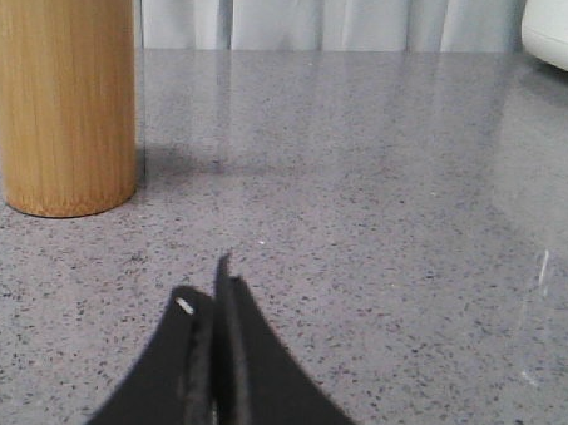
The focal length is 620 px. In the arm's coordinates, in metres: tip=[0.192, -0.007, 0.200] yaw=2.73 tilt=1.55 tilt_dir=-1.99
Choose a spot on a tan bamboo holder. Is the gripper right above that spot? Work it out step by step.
Tan bamboo holder: pixel (62, 92)
Where the gripper would land: below the picture
Error right in the picture ~ -0.076 m
Error up in the picture ~ 0.218 m
Picture right, in the arm's axes = (cos(yaw), sin(yaw)) = (cos(2.73), sin(2.73)) = (-0.916, 0.400)
Picture up, in the arm's axes = (-sin(yaw), cos(yaw)) = (-0.400, -0.916)
Move = error right * picture right + error up * picture up = -0.076 * (-0.916, 0.400) + 0.218 * (-0.400, -0.916) = (-0.018, -0.230) m
Target = tip + move = (0.192, -0.007) + (-0.018, -0.230) = (0.174, -0.237) m
Distance to move = sqrt((-0.018)**2 + (-0.230)**2) = 0.231 m
Lined up (within 0.02 m)? 0.231 >= 0.02, so no
